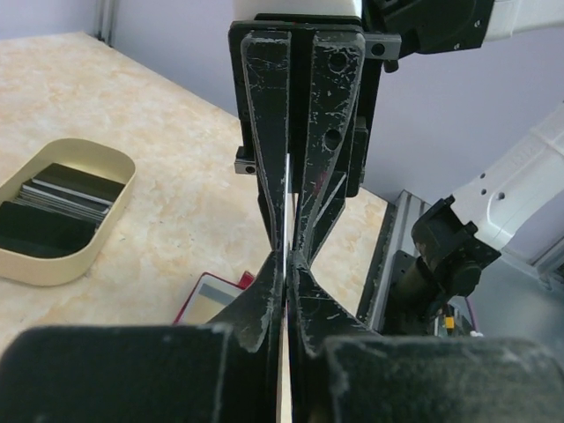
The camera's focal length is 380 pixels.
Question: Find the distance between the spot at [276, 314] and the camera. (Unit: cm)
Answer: 8.9 centimetres from the camera.

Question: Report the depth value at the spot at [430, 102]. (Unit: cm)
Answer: Close to 67.4 centimetres.

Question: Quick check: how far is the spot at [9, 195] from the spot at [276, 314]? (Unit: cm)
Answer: ~38.6 centimetres

